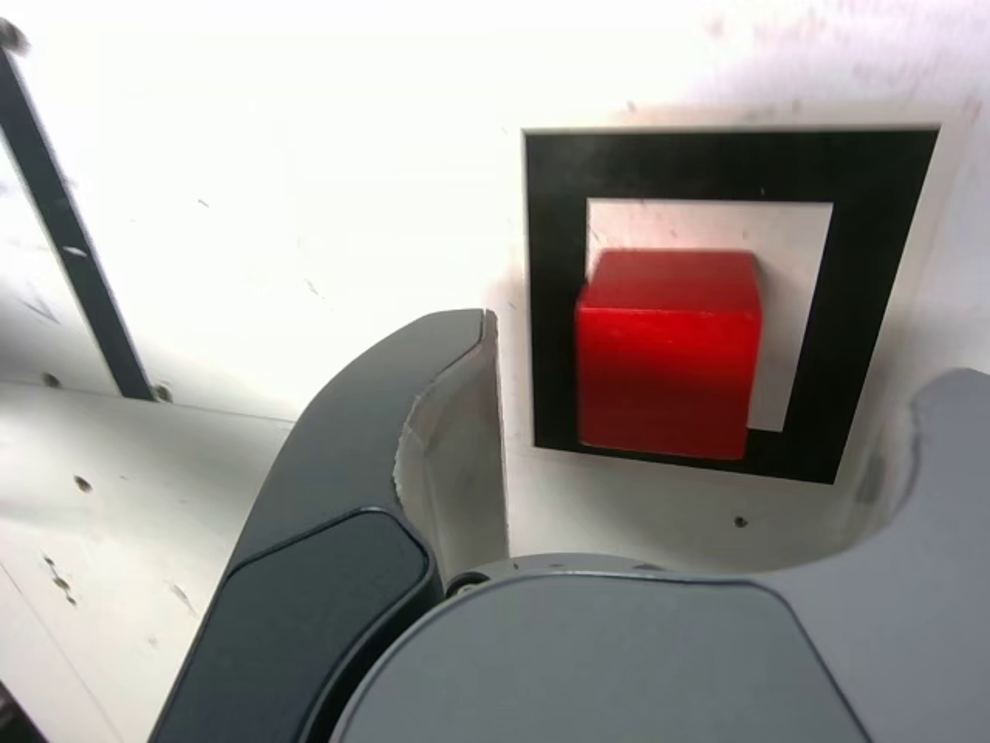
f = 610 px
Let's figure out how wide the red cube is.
4.0 cm
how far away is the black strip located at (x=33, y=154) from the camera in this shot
21.3 cm
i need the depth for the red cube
13.5 cm
